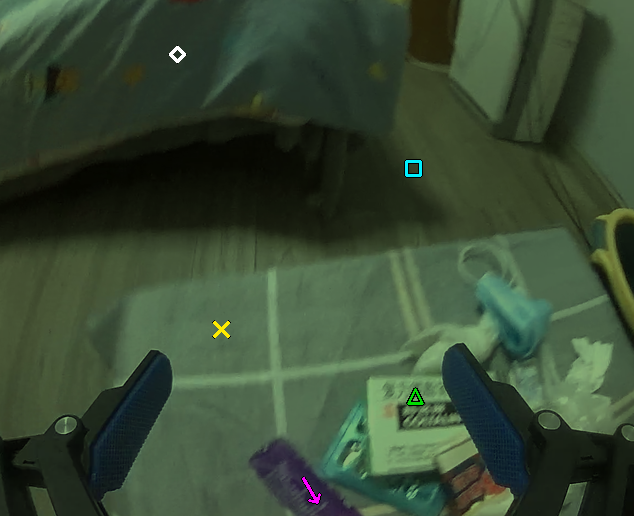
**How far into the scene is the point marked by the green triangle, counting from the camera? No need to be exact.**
22 cm from the camera.

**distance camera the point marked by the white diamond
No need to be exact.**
Depth: 44 cm.

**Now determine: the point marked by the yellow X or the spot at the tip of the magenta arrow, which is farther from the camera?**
Probably the point marked by the yellow X.

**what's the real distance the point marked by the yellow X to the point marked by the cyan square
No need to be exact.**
Around 66 cm.

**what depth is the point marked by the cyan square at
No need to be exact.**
Looks like 79 cm.

